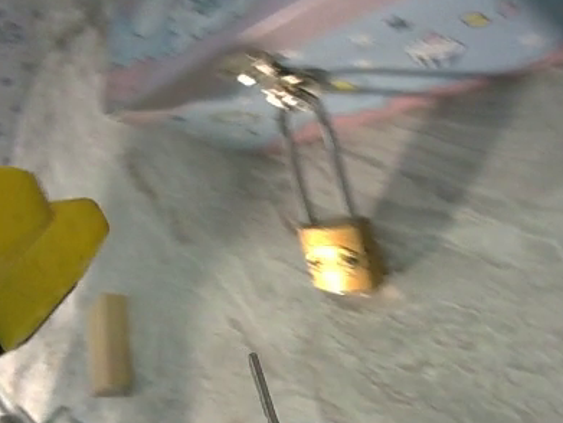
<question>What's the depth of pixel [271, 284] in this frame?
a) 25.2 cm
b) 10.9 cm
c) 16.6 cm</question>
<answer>a) 25.2 cm</answer>
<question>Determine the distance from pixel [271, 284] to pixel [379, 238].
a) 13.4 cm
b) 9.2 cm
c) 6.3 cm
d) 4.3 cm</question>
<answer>c) 6.3 cm</answer>
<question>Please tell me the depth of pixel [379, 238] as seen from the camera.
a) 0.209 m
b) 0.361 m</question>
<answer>a) 0.209 m</answer>
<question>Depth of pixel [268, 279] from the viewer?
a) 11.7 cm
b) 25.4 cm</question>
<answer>b) 25.4 cm</answer>
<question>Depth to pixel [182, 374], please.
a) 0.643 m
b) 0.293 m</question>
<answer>b) 0.293 m</answer>
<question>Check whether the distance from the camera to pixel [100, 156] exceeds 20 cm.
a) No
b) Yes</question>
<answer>b) Yes</answer>
